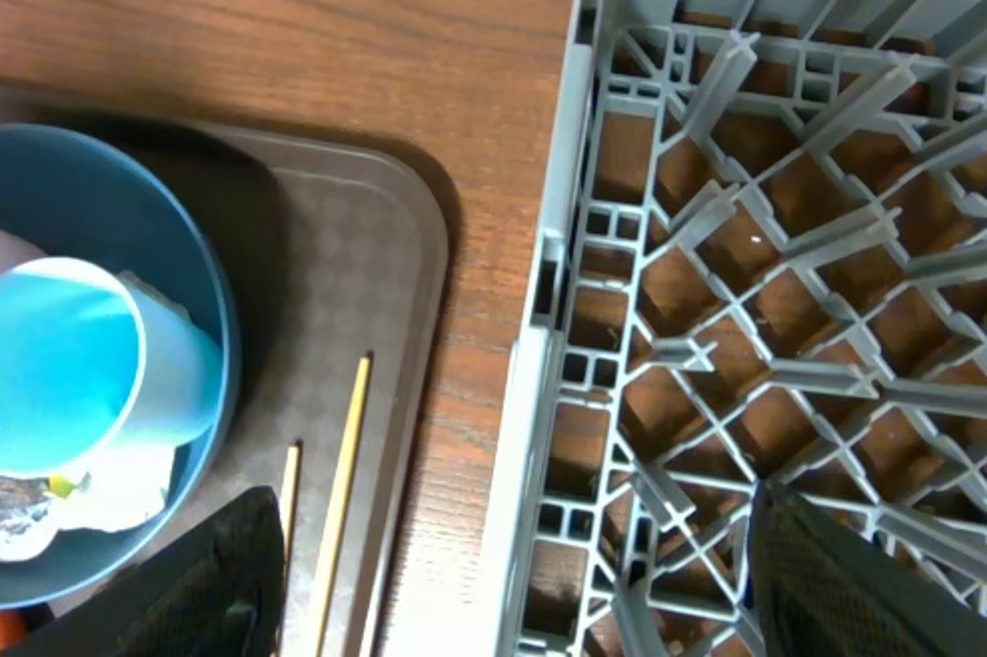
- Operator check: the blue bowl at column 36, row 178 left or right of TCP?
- left
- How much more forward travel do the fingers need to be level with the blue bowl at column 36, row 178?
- roughly 223 millimeters
